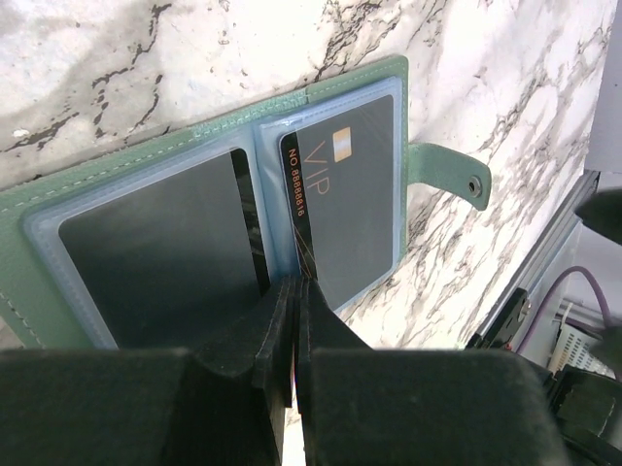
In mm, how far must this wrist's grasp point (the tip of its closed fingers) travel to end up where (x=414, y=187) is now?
94

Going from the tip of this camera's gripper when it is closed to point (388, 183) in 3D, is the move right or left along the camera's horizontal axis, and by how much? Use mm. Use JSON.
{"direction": "right", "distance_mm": 38}

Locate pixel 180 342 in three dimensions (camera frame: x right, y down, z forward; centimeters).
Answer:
(-4.1, 3.2, 11.7)

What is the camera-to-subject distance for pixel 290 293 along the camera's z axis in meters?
0.127

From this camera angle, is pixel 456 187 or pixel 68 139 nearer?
pixel 68 139

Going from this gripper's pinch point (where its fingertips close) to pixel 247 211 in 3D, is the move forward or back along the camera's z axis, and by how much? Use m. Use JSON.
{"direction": "back", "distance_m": 0.028}

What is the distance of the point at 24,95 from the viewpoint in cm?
8.1

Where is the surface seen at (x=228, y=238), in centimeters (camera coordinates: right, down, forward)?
(-2.7, 0.0, 11.9)

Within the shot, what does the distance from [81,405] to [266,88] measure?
0.360ft

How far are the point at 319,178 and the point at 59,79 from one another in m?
0.079

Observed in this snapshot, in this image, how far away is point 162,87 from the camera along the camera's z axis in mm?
100

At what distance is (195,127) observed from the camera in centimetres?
10.8

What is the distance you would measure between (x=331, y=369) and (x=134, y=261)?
0.271ft

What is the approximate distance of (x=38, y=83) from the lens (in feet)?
0.268

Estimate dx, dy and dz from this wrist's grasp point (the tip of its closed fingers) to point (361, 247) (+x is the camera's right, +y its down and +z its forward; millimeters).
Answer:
(27, -15, 18)

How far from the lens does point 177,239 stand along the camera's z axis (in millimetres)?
107

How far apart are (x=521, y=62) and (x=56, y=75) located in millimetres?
264

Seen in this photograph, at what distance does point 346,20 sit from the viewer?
0.442 feet

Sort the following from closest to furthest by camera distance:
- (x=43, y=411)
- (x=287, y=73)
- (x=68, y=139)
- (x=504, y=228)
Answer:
(x=43, y=411) → (x=68, y=139) → (x=287, y=73) → (x=504, y=228)

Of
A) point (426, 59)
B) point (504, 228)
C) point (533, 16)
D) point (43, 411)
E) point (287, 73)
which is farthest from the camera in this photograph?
point (504, 228)

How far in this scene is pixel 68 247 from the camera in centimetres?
8.8

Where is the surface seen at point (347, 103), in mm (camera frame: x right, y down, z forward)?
(12, -48, 135)

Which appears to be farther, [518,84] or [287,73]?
[518,84]

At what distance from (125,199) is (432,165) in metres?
0.140

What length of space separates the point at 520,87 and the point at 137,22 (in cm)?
25.4

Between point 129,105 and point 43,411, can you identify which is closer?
point 43,411

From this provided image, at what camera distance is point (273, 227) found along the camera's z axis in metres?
0.132
